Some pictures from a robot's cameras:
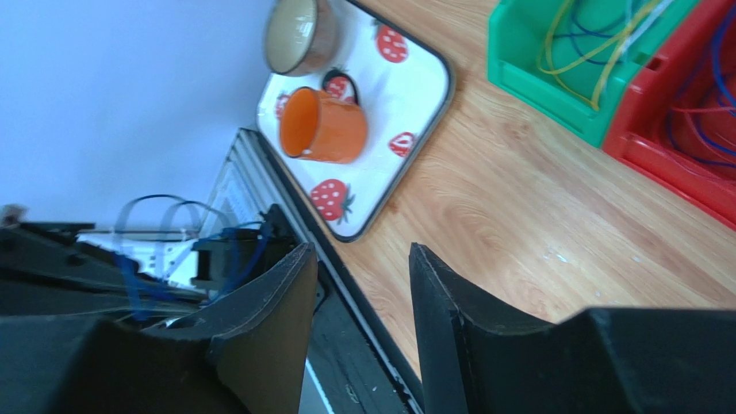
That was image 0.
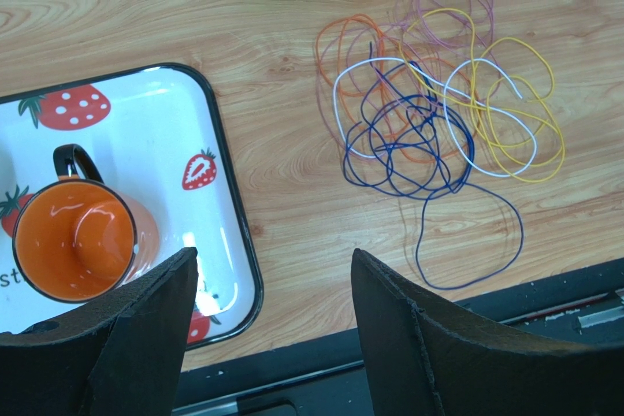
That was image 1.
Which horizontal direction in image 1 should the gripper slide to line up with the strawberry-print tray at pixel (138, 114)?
left
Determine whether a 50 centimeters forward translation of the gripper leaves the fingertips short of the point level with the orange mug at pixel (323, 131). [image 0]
no
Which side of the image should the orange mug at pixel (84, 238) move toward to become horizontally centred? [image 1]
right
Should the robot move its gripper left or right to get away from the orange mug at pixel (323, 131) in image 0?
right
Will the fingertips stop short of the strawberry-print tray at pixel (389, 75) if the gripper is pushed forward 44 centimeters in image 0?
no
